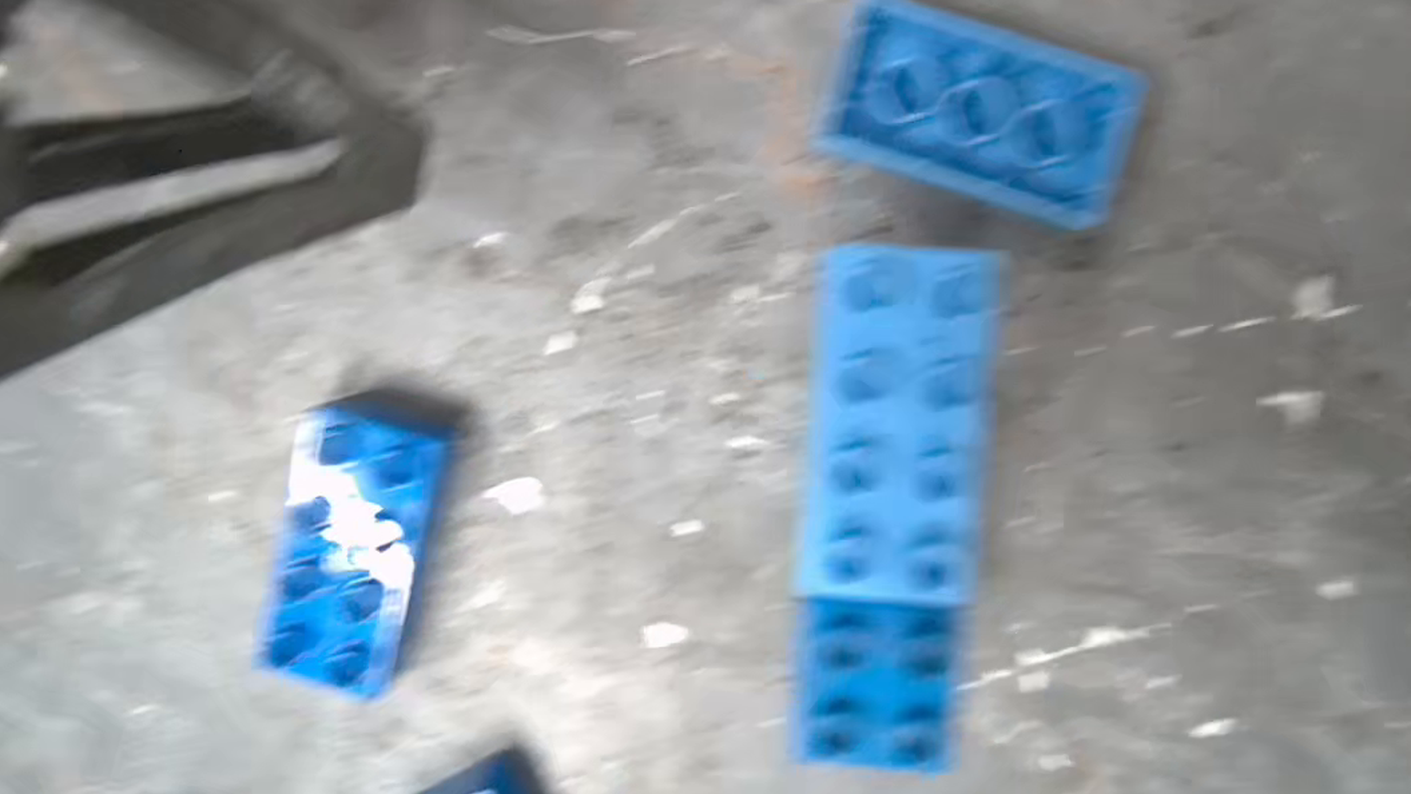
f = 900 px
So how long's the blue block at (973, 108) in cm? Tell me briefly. End to end, the blue block at (973, 108) spans about 6.7 centimeters.
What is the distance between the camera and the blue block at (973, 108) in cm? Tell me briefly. In camera coordinates, the blue block at (973, 108) has a depth of 20.3 centimeters.
